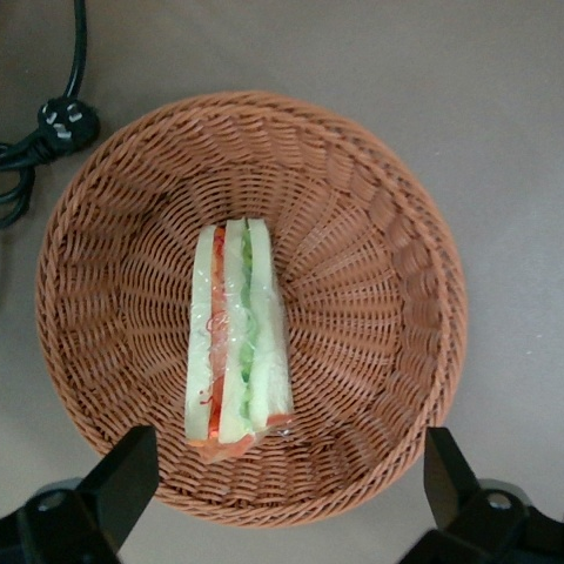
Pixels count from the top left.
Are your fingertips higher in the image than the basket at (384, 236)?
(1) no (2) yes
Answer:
(1)
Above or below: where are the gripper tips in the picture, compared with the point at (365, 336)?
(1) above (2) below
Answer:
(2)
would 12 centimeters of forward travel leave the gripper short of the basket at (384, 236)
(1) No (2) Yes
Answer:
(2)
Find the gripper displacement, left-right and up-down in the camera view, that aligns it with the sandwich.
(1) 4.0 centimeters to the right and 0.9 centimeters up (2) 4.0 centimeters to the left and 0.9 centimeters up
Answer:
(2)
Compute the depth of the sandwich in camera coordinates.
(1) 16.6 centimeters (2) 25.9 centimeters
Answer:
(2)
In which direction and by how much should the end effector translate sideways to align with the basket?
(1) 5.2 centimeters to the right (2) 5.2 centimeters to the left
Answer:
(1)
